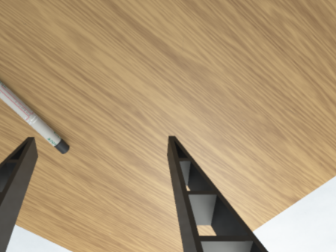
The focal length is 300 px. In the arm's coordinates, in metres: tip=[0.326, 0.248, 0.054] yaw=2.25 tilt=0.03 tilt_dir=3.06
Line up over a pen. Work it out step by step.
Pen: at (12, 100)
Going straight down, the gripper lands at: (106, 82)
Gap right in the picture ~ -0.074 m
Gap up in the picture ~ -0.010 m
Picture right, in the arm's axes = (cos(yaw), sin(yaw)) = (cos(2.25), sin(2.25)) = (-0.628, 0.778)
Picture up, in the arm's axes = (-sin(yaw), cos(yaw)) = (-0.778, -0.628)
Move = gap right * picture right + gap up * picture up = -0.074 * (-0.628, 0.778) + (-0.010) * (-0.778, -0.628) = (0.054, -0.051) m
Target = tip + move = (0.326, 0.248) + (0.054, -0.051) = (0.380, 0.197) m
Distance to move = sqrt(0.054**2 + (-0.051)**2) = 0.074 m
Lined up already (within 0.02 m)? 0.074 >= 0.02, so no
